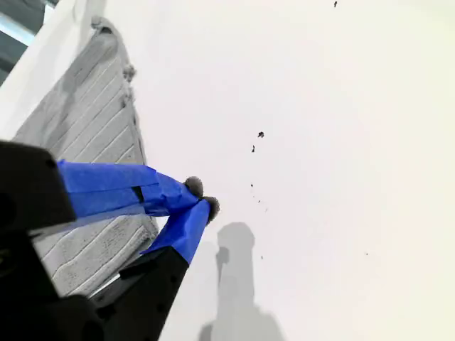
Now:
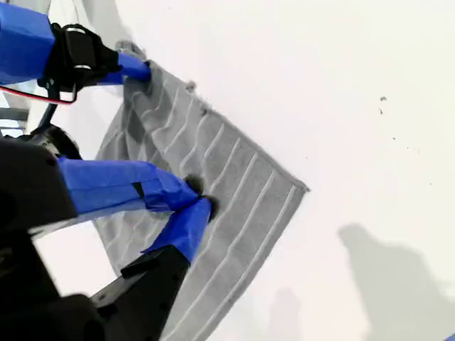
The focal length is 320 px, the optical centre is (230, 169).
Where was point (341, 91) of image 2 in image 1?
[231, 117]
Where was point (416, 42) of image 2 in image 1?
[312, 80]
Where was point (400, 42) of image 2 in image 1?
[298, 77]
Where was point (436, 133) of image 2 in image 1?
[292, 188]
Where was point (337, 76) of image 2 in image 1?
[234, 100]
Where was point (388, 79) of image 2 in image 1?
[273, 114]
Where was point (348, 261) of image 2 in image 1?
hidden
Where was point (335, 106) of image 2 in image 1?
[220, 131]
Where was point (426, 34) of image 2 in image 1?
[324, 74]
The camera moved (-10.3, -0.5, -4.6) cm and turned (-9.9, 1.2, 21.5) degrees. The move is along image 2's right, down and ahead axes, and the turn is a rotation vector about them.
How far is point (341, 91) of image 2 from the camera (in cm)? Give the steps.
Match in image 1: (231, 117)
Lens distortion: small
Without the rotation = (231, 117) rotated by (9.9, -1.2, -21.5) degrees = (194, 64)
Parallax in x = 194 - 341 = -147 px
Pixels from centre = 194 - 230 = -36 px
Depth = (focal length × move right - pixels from centre × move ahead) / parallax = (320 × (-10.3) - (-36) × (-4.6)) / (-147) = (-3296 - 165.6) / (-147) = -3461.6 / (-147) = 23.5 cm
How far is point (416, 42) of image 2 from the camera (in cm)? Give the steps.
Match in image 1: (312, 80)
Lens distortion: small
Without the rotation = (312, 80) rotated by (9.9, -1.2, -21.5) degrees = (259, -7)
Parallax in x = 259 - 416 = -157 px
Pixels from centre = 259 - 230 = 29 px
Depth = (focal length × move right - pixels from centre × move ahead) / parallax = (320 × (-10.3) - 29 × (-4.6)) / (-157) = (-3296 - (-133.4)) / (-157) = -3162.6 / (-157) = 20.1 cm
